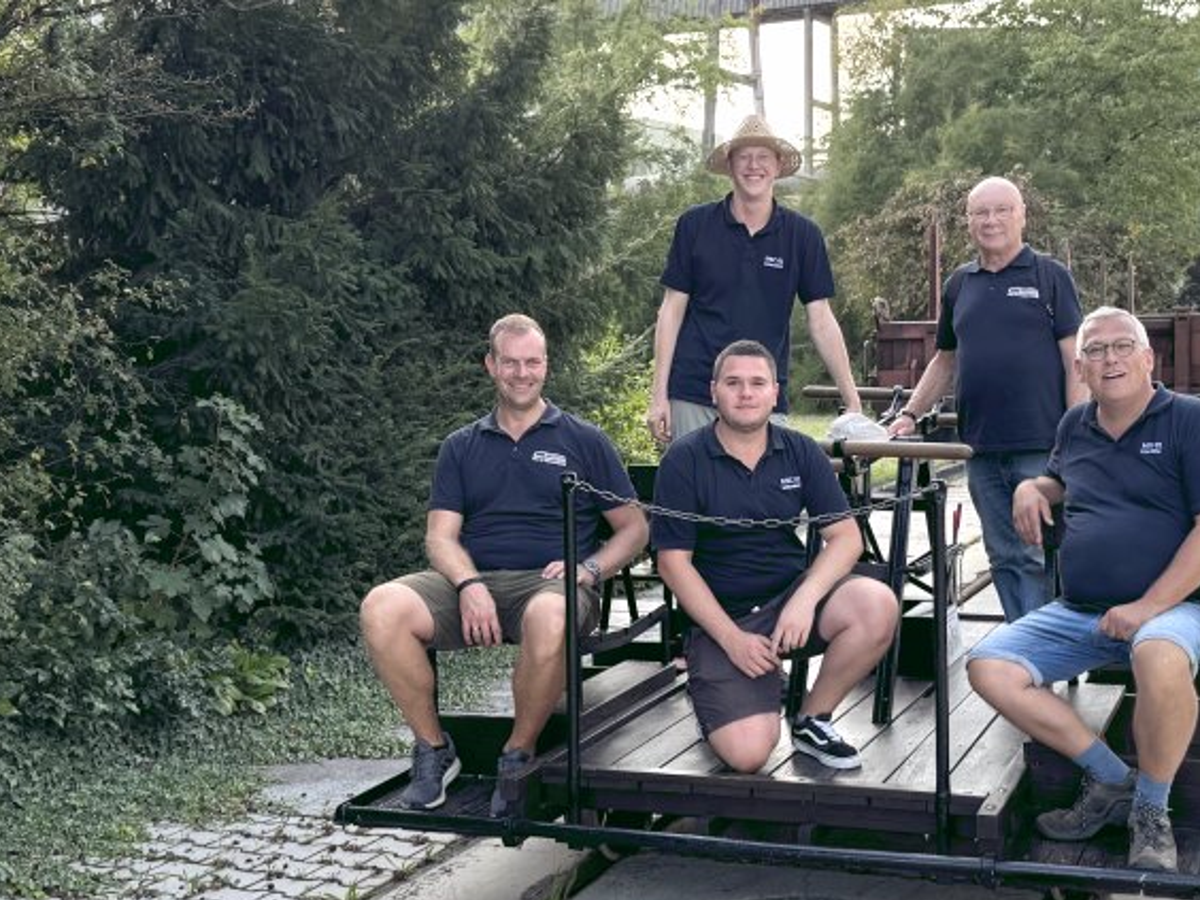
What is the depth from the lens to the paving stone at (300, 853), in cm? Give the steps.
Edge pixels: (264, 849), (328, 852)
Real size parallel to the image plane ≈ 20.3 cm
Size in pixels = √((328 − 264)² + (852 − 849)²) = 64 px
Focal length ≈ 1600 px
Distance from the camera = focal length × real size ÷ size in pixels = 1600 × 20.3 ÷ 64 = 507.5 cm
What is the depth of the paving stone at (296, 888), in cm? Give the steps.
Edge pixels: (268, 882), (319, 887)
Real size parallel to the image plane ≈ 15.3 cm
Size in pixels = √((319 − 268)² + (887 − 882)²) = 51 px
Distance from the camera = focal length × real size ÷ size in pixels = 1600 × 15.3 ÷ 51 = 480.0 cm
